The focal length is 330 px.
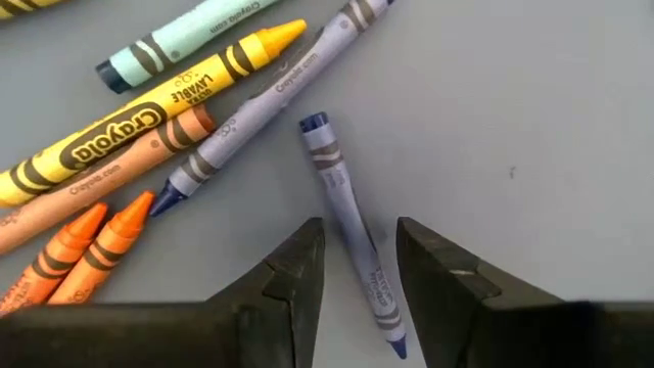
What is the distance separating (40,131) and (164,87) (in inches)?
1.35

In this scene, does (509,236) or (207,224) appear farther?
(509,236)

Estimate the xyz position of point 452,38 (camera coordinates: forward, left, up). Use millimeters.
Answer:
(97, -37, 43)

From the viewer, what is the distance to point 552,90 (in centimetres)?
10.7

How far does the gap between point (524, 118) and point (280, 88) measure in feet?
0.261

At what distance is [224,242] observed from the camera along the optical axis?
9.9 cm

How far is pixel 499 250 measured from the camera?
118 millimetres

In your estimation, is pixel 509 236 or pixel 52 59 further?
pixel 509 236

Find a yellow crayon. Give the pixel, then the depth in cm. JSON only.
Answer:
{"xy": [144, 118], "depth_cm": 8.3}

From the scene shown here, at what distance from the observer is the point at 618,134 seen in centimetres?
11.6

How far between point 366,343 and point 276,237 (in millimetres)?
52

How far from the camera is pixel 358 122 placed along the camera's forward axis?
98 millimetres

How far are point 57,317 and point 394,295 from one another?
9.9 cm

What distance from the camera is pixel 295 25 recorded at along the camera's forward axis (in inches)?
3.34

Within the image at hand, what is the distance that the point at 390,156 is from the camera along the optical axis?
10.3 centimetres

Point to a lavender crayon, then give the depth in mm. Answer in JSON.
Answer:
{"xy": [271, 97], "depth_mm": 90}

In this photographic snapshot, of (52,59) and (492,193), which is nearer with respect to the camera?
(52,59)

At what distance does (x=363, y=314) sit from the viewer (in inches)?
4.47

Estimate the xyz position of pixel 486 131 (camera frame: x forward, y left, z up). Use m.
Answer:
(0.106, -0.052, 0.017)
